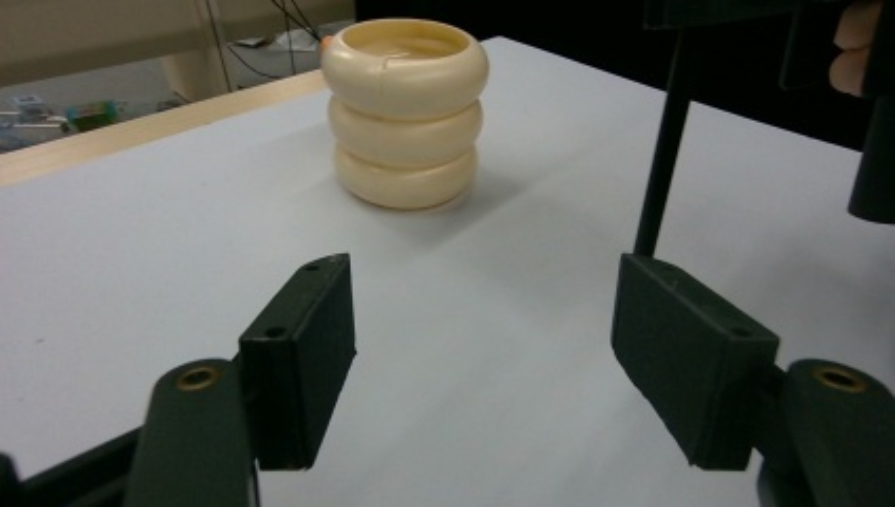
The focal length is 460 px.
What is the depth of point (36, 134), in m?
1.526
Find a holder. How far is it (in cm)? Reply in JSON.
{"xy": [406, 104], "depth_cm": 25.6}
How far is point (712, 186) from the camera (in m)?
0.363
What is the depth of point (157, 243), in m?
0.277
